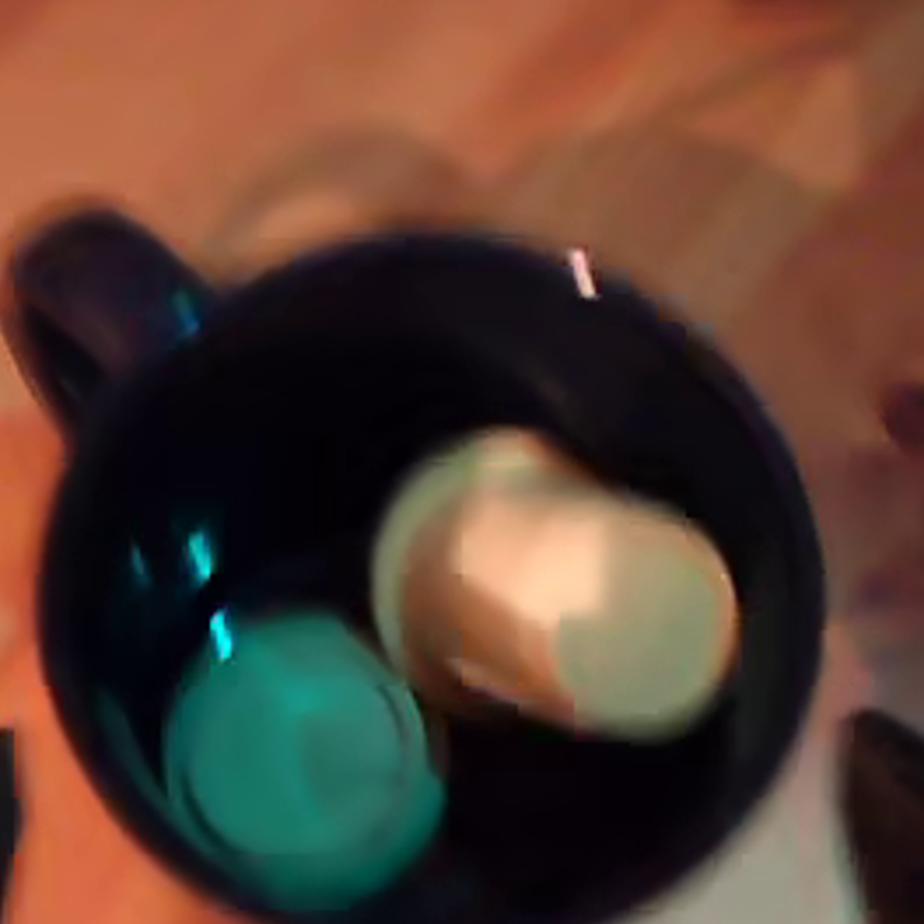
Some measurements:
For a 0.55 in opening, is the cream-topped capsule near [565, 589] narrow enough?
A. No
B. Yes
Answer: A
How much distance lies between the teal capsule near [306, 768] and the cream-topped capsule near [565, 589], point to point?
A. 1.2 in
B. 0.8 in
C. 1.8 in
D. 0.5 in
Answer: C
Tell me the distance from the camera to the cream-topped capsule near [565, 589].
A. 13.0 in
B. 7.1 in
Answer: B
